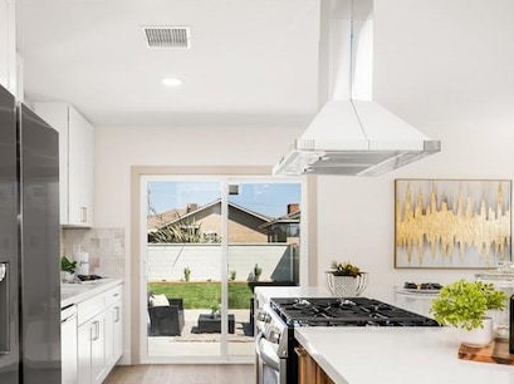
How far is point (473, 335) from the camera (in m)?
1.465
